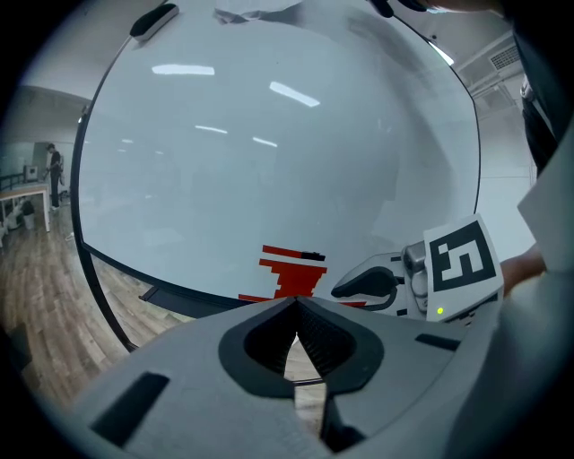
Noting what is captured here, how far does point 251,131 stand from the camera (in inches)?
5.61

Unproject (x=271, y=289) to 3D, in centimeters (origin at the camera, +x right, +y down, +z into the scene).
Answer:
(-3.0, 9.5, 20.2)

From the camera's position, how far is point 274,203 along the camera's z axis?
170mm

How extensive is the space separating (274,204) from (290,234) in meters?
0.045

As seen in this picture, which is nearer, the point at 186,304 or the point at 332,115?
the point at 332,115

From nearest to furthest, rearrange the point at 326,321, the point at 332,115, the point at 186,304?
the point at 326,321 → the point at 332,115 → the point at 186,304

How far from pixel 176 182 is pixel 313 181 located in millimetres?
184

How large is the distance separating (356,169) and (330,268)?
0.153 m

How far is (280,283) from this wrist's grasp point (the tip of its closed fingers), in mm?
99

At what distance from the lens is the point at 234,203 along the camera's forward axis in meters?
0.163

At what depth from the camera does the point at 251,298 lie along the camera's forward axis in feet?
0.664

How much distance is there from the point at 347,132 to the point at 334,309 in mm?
208

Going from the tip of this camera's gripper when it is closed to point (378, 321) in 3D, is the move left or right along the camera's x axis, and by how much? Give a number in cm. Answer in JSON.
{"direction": "right", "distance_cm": 4.1}

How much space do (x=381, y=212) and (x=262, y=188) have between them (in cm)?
18.4

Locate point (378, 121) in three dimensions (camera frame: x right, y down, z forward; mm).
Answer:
(137, -167, 155)

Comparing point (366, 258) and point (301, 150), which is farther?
point (366, 258)

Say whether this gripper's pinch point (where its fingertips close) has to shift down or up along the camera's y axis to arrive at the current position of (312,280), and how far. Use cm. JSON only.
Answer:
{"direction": "down", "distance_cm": 2.8}

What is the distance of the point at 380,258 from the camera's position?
165mm

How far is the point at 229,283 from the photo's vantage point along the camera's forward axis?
191mm

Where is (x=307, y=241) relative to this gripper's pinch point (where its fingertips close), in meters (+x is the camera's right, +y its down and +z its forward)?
(0.016, -0.036, 0.079)

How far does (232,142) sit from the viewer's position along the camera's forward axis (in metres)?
0.143

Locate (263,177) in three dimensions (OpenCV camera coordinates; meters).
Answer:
(-0.033, -0.063, 0.160)

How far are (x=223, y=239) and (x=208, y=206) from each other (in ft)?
0.159

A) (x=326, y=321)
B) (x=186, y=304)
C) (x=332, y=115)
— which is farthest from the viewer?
(x=186, y=304)

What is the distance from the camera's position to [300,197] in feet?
0.563

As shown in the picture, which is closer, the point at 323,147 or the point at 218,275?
the point at 323,147

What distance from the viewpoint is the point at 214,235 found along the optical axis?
0.170 metres
